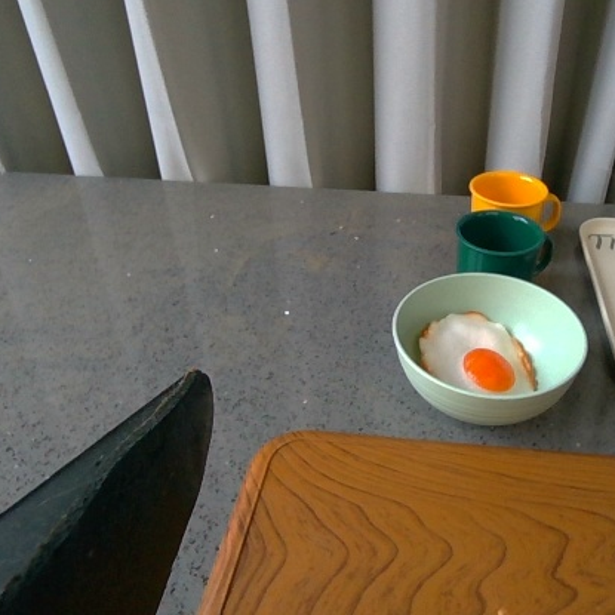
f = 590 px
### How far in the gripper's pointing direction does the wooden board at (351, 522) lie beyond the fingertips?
0.13 m in the pointing direction.

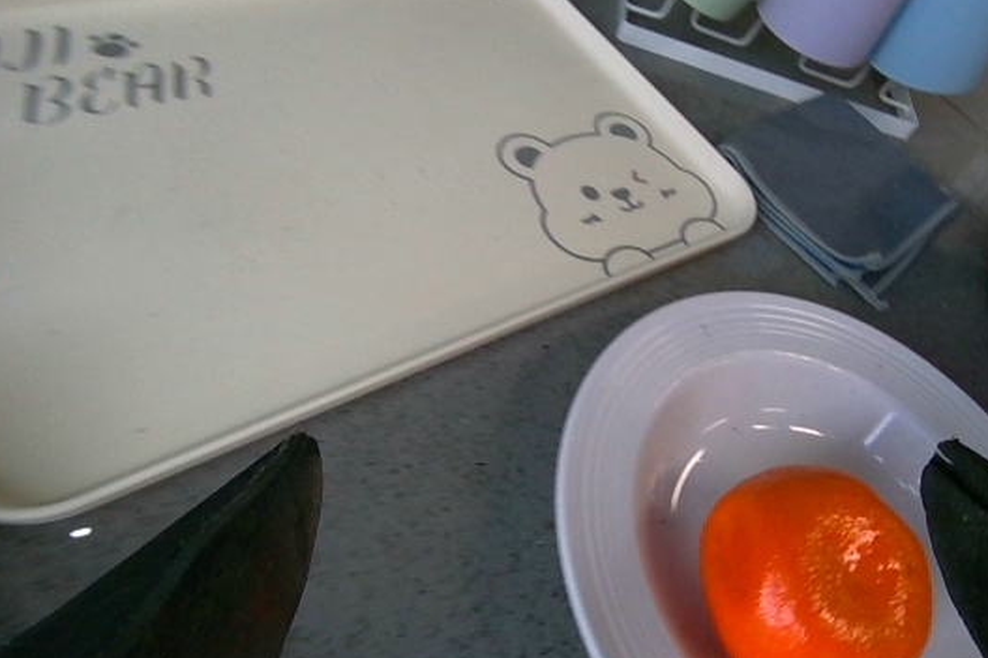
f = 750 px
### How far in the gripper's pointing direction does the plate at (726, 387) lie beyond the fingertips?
0.17 m in the pointing direction.

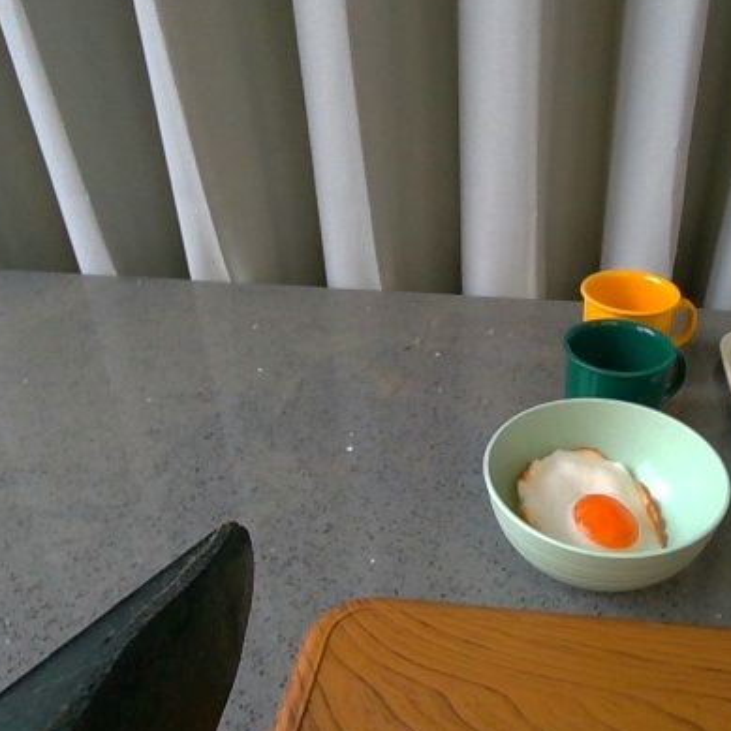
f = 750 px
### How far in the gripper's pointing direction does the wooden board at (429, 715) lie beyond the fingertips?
0.13 m in the pointing direction.

